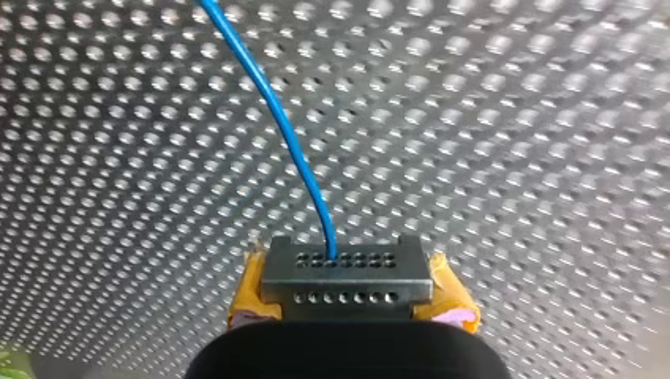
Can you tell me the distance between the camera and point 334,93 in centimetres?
27.6

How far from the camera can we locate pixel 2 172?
1.267 feet

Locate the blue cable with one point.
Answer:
[293, 142]

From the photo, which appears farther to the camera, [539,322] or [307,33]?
[539,322]

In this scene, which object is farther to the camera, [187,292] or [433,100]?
[187,292]

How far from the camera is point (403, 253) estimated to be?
0.123 metres

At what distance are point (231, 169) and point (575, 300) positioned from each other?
0.829 feet

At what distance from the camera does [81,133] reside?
34.4 cm

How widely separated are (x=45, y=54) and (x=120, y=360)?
35.2 centimetres

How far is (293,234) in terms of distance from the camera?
1.154ft

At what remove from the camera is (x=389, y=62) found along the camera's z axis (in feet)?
0.844

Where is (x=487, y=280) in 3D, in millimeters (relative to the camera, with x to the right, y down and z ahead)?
(105, 54, 334)

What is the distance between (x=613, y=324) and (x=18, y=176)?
0.467m

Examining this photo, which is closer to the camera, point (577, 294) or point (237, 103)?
point (237, 103)

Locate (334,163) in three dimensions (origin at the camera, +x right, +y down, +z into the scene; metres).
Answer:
(-0.002, -0.025, 0.305)

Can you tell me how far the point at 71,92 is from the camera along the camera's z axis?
0.321m

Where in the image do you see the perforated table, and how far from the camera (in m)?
[512,158], 0.275 m

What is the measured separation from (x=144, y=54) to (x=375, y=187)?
0.163 m

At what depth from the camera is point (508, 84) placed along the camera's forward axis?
0.250m
